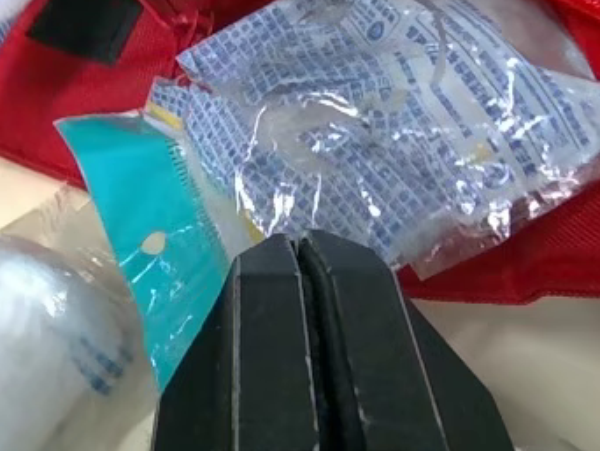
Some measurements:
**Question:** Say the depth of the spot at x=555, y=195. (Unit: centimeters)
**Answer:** 10.6

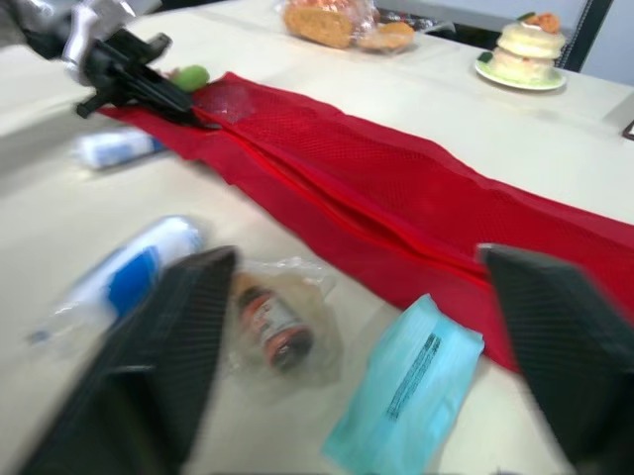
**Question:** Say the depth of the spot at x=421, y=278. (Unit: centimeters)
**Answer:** 24.4

